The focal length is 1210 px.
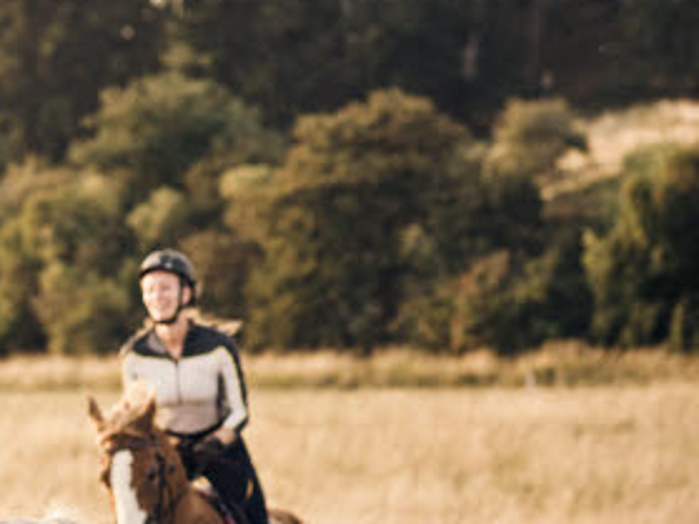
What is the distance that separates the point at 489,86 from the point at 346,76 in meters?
10.2

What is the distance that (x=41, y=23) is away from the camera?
6417 cm

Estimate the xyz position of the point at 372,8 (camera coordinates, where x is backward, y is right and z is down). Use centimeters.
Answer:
(-7020, 112, -1415)

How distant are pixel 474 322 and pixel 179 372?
30.6 metres

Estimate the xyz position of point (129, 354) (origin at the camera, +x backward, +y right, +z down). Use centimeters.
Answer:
(-687, -127, 53)

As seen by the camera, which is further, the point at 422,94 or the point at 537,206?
the point at 422,94

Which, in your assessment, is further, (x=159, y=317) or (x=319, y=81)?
(x=319, y=81)

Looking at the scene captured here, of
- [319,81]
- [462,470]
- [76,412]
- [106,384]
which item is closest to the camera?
[462,470]

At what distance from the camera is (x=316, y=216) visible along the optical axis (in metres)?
40.8

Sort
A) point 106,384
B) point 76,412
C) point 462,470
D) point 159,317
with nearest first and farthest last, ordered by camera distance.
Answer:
point 159,317 → point 462,470 → point 76,412 → point 106,384

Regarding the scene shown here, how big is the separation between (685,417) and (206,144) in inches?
1329

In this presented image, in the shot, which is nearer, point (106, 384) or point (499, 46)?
point (106, 384)

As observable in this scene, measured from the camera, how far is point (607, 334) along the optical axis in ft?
125

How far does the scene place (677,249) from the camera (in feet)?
125

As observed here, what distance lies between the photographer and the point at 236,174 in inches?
1781

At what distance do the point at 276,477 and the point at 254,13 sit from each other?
174 ft

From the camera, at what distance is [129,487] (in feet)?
20.0

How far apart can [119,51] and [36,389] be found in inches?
1541

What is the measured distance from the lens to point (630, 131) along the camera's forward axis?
5585 centimetres

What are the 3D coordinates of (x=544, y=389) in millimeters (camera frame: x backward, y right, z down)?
(-26900, 4216, 2812)

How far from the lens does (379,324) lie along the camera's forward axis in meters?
40.7

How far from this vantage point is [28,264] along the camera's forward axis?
44.7 meters

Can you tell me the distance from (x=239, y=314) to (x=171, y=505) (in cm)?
3599
